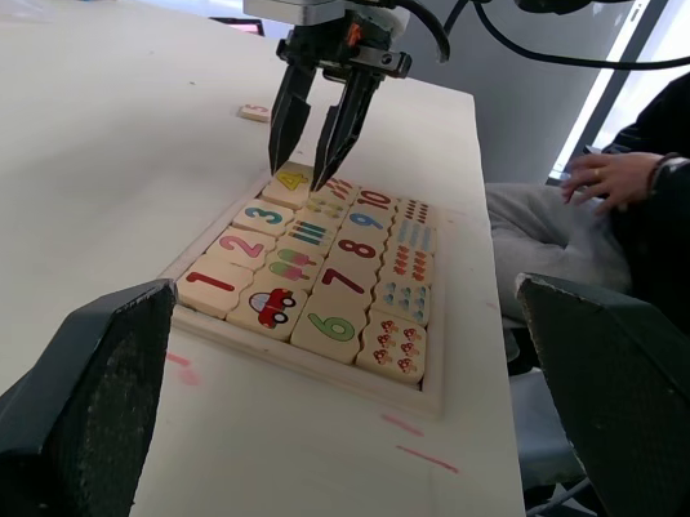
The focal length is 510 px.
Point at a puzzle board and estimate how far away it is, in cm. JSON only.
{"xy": [321, 282], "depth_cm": 24.5}
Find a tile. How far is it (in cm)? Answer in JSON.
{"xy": [213, 282], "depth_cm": 22.7}
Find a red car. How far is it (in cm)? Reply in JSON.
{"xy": [270, 304], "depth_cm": 22.3}
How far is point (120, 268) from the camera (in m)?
0.22
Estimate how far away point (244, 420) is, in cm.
17.0
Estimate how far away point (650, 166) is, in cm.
79.4
